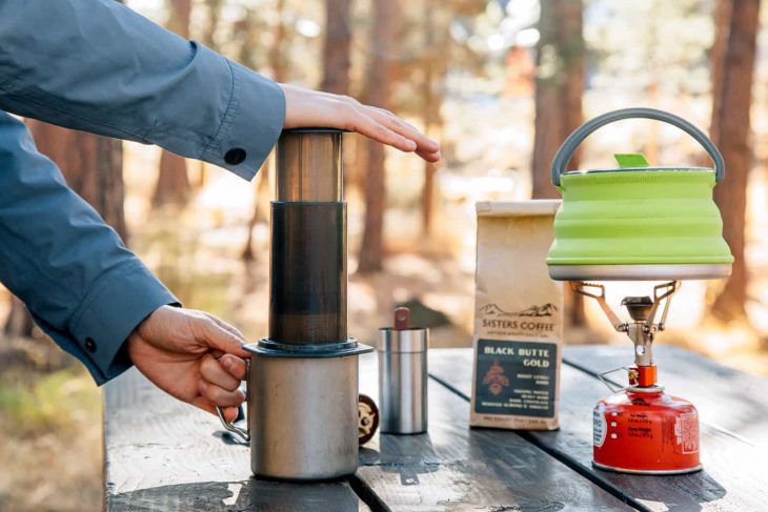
Straight-line distance, the stainless steel mug at column 301, row 416 to the coffee bag at column 517, row 318: 0.30 m.
The distance between the lens and the jacket cuff at column 247, row 124 is 1.41 m.
The scene depth at the surface at column 653, row 271 is 1.41 m.
